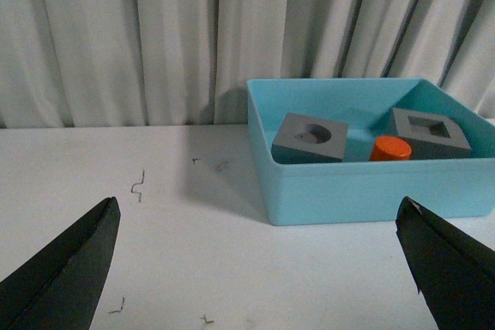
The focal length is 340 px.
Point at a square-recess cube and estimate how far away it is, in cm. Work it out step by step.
Position in the image: (307, 140)
Opposite edges: (275, 136), (345, 148)
Size in pixels = √((345 − 275)² + (148 − 136)²) = 71 px
Actual size ≈ 9.0 cm
Distance = focal length × actual size ÷ size in pixels = 340 × 9.0 ÷ 71 = 43.1 cm
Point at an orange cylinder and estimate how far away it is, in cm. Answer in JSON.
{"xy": [389, 149], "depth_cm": 42.7}
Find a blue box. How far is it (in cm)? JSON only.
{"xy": [353, 190], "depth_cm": 39.7}
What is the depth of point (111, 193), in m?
0.48
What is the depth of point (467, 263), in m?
0.07
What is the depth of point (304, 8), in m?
0.54
